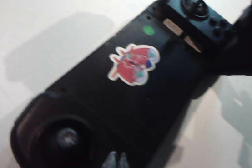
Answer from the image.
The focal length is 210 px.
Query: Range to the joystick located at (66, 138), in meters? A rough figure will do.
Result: around 0.11 m
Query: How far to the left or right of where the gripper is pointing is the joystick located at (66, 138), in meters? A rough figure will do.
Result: left: 0.03 m
